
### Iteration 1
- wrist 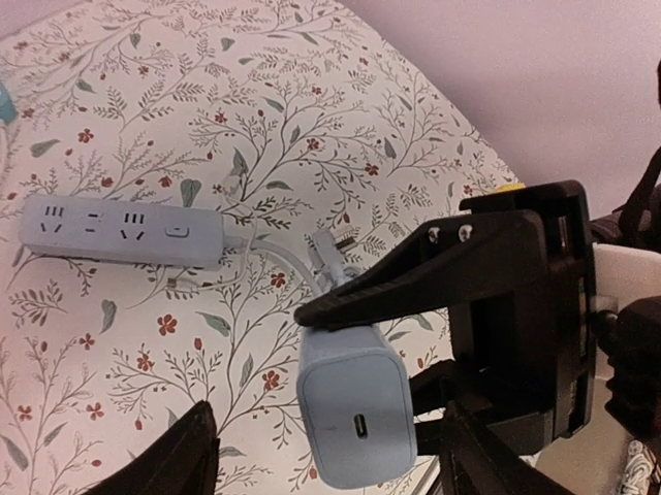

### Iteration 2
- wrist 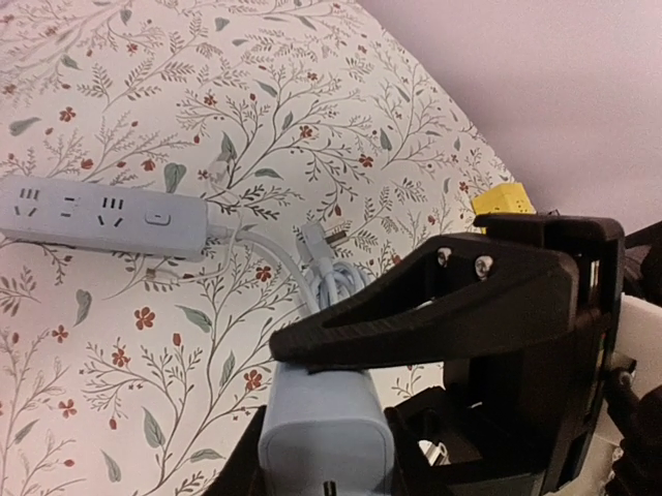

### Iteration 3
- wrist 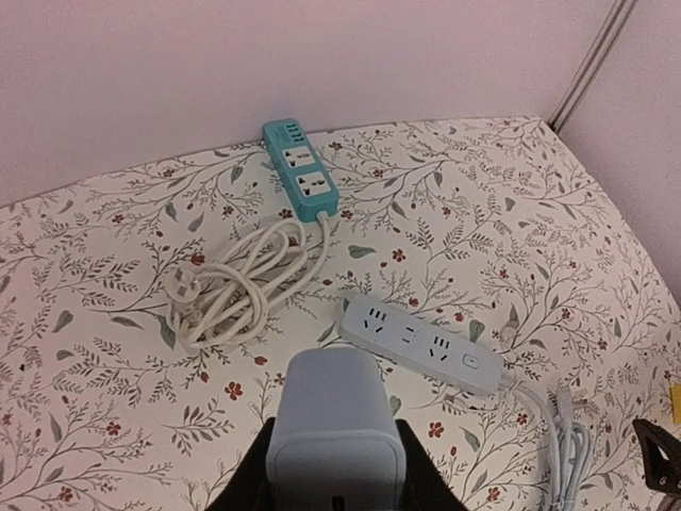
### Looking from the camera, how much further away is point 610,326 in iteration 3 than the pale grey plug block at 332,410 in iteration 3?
approx. 34.1 cm

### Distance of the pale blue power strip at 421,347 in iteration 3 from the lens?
approx. 33.5 cm

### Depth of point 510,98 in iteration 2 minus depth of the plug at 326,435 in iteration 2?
approx. 45.4 cm

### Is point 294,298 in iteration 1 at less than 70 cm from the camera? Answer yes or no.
yes

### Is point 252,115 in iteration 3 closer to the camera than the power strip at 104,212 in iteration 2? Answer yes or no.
no

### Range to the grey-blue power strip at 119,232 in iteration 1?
approx. 23.9 cm

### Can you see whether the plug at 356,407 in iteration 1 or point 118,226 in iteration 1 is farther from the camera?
point 118,226 in iteration 1

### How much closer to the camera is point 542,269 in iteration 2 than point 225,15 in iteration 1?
34.0 cm

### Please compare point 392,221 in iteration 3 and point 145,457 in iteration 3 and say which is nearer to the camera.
point 145,457 in iteration 3

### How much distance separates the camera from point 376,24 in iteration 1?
approx. 59.4 cm

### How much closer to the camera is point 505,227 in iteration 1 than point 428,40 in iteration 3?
35.4 cm

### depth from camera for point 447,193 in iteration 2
approx. 43.8 cm

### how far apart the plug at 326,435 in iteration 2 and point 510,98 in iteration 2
approx. 62.0 cm

